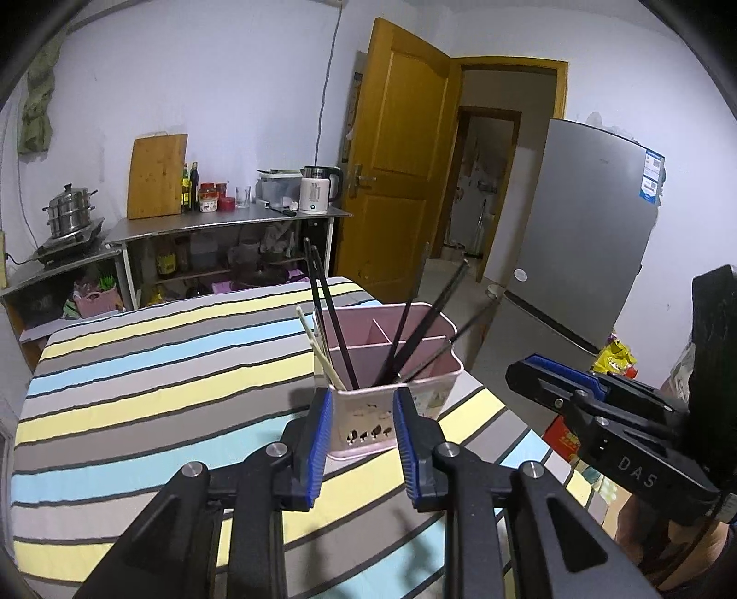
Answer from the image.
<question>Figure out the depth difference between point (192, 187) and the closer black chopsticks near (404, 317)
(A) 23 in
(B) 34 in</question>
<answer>B</answer>
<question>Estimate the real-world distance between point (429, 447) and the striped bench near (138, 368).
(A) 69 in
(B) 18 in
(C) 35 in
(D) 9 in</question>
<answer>B</answer>
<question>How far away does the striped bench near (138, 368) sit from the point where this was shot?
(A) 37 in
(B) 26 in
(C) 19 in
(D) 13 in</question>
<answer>D</answer>
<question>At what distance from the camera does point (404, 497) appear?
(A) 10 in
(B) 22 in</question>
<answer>A</answer>
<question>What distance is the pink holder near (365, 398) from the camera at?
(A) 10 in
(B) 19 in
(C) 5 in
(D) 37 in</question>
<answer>A</answer>
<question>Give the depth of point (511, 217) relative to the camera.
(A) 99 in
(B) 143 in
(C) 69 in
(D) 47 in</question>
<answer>A</answer>
